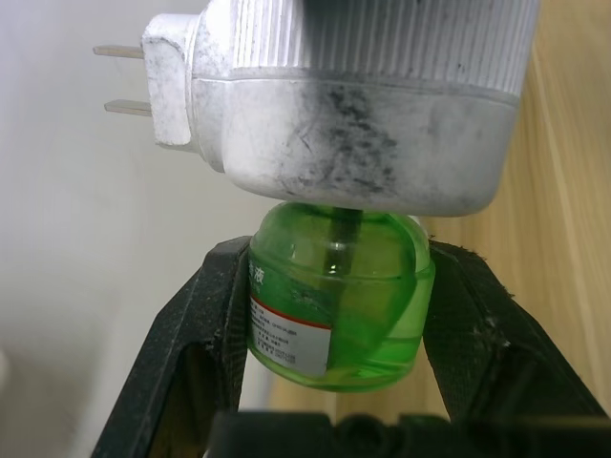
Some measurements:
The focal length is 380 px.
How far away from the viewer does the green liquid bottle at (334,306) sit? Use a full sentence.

Seen from the camera, the green liquid bottle at (334,306) lies at a depth of 7.0 cm.

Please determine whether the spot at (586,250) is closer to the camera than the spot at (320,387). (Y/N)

N

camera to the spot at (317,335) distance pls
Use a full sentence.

From where the picture was taken, the spot at (317,335) is about 7.1 cm away.

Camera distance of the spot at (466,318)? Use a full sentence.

The depth at the spot at (466,318) is 7.0 cm.

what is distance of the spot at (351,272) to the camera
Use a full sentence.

The distance from the camera to the spot at (351,272) is 6.8 cm.

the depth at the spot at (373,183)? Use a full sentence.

The estimated depth of the spot at (373,183) from the camera is 5.4 cm.

